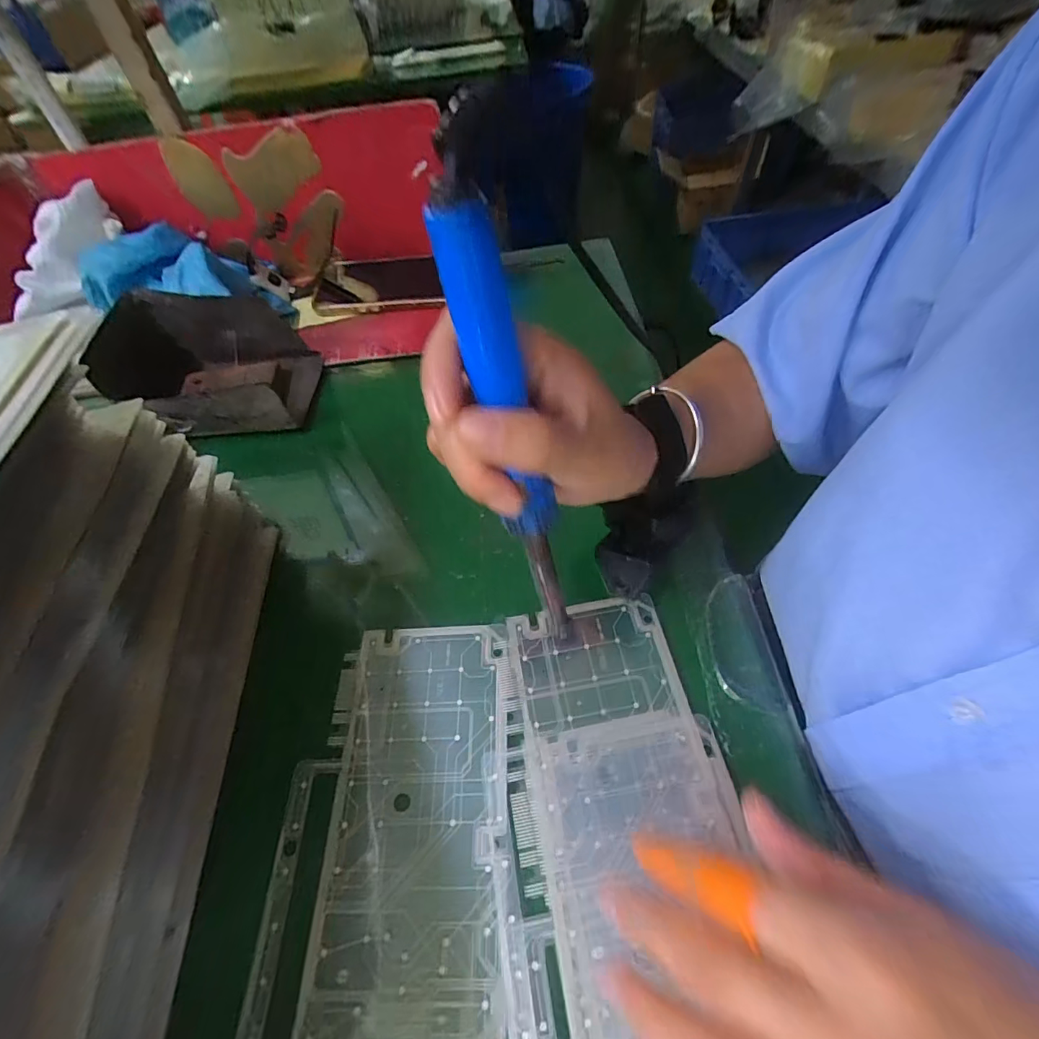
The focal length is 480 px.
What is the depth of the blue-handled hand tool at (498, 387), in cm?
19.6
